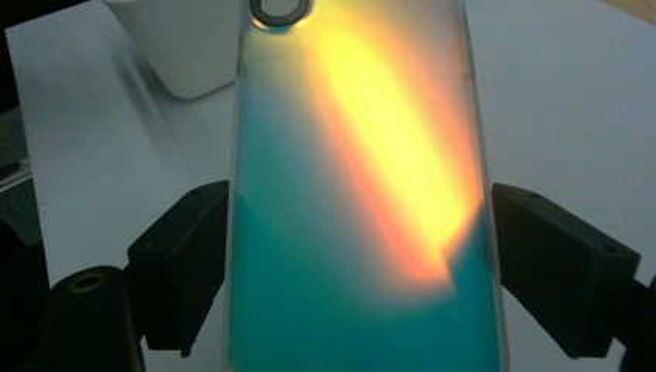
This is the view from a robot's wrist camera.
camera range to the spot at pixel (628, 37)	28.6 centimeters.
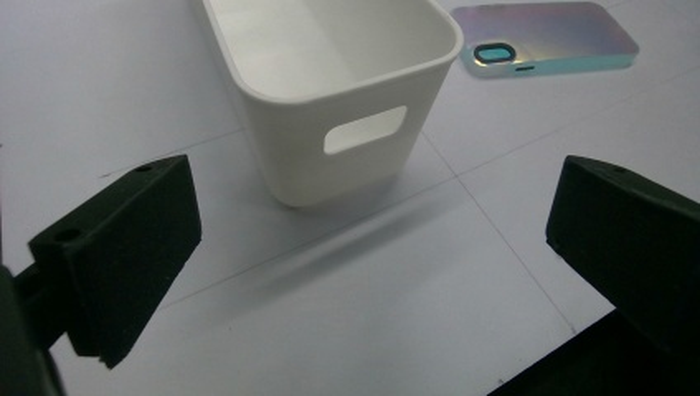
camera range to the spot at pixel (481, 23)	30.4 centimeters.
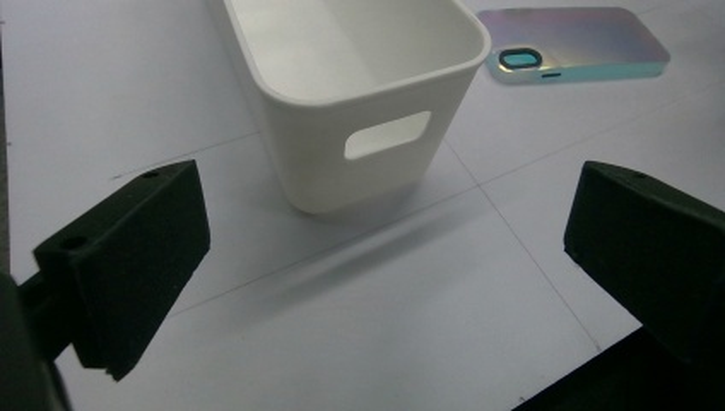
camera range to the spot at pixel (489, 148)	24.5 centimeters.
